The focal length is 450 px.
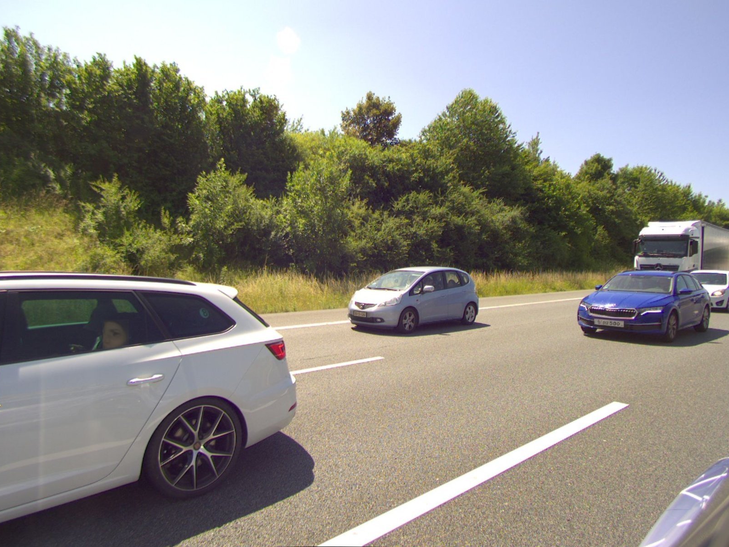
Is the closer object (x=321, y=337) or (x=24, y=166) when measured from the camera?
(x=321, y=337)

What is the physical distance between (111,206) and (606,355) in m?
16.5

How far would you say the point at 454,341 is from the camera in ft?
30.2

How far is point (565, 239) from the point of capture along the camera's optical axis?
36.9 m

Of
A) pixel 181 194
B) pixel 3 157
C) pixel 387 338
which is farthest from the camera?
pixel 181 194

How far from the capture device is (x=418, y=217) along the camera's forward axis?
26.6 meters

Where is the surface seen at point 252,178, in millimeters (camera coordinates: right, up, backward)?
(-6906, 5623, -27344)

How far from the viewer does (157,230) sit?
19.9 m

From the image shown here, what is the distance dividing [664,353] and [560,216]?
31413 millimetres

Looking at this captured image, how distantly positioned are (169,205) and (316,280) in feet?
28.7

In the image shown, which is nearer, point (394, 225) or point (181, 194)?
point (181, 194)

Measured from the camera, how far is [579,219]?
38.0 meters

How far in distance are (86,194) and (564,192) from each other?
34.6 meters

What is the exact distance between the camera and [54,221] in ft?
55.2

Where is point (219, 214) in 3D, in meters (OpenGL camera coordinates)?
(-5.75, 2.26, -17.55)

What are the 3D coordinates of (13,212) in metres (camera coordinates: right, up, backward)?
(-13.39, 2.25, -16.37)

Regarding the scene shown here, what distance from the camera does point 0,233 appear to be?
14437 mm

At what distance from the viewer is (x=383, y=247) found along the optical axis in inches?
936

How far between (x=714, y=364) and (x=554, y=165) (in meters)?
41.8

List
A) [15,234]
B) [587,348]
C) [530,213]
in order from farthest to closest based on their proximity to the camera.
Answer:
1. [530,213]
2. [15,234]
3. [587,348]

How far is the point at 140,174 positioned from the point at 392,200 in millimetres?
15047

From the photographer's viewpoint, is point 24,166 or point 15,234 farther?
point 24,166

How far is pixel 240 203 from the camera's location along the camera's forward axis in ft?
65.3
